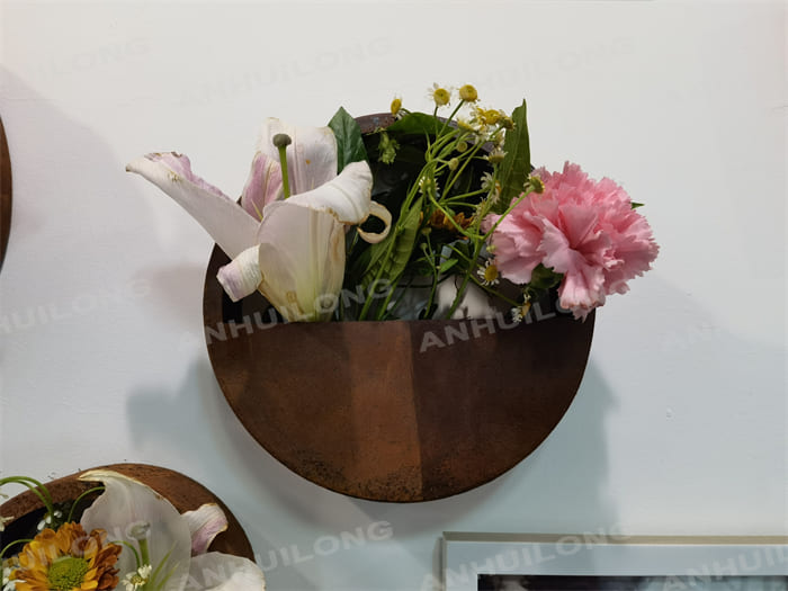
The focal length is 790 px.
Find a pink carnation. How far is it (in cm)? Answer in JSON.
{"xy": [574, 239], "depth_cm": 35.0}
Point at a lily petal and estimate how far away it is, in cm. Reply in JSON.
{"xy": [199, 200], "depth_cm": 37.2}
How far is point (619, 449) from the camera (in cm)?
47.4
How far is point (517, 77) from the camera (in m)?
0.490
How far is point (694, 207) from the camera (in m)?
0.487
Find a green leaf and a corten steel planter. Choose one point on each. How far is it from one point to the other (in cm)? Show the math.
Green leaf: at (515, 160), depth: about 37.5 cm
Corten steel planter: at (392, 392), depth: about 39.7 cm
Difference in the image plane: about 12.7 cm
Depth difference = 39.7 - 37.5 = 2.2 cm
Straight-line distance = sqrt(difference in the image plane^2 + depth difference^2) = sqrt(12.7^2 + 2.2^2) = 12.9 cm
